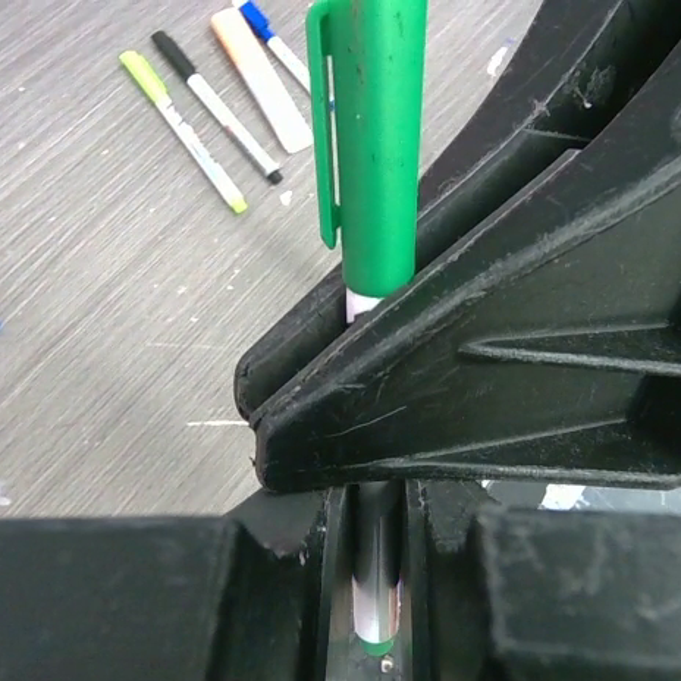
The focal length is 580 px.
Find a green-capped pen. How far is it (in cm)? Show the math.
Location: (141, 72)
Edges: (126, 52), (244, 209)
Apparent size = √((244 − 126)² + (209 − 52)²) = 196 px
Actual size ≈ 14.2 cm
Depth = focal length × actual size / apparent size = 580 × 14.2 / 196 = 42.0 cm
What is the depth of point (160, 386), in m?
0.394
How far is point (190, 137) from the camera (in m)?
0.418
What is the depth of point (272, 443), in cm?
8.4
